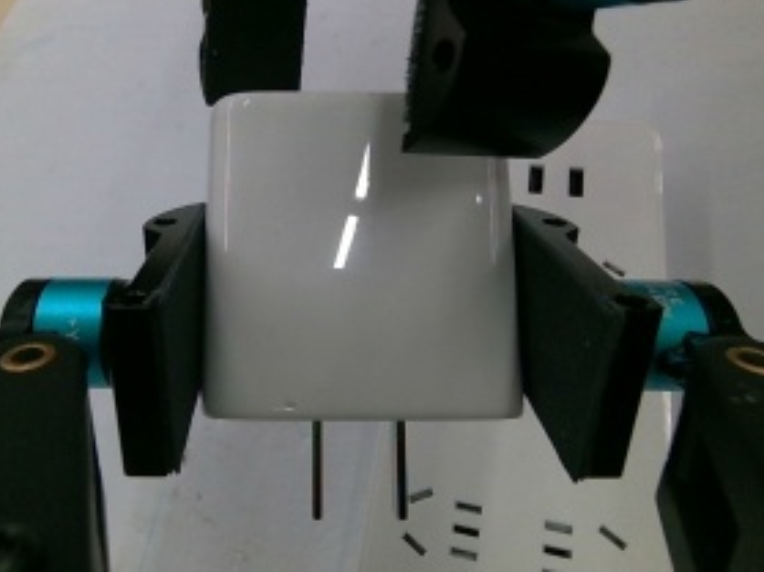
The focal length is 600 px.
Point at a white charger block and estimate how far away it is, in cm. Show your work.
Position in the image: (360, 313)
Endpoints: (362, 94), (362, 417)
Apparent span = 417 - 94 = 323 px
True span: about 4.9 cm
Depth = focal length * true span / apparent span = 600 * 4.9 / 323 = 9.1 cm
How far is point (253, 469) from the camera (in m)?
0.223
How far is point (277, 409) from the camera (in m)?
0.091
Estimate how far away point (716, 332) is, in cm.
7.4
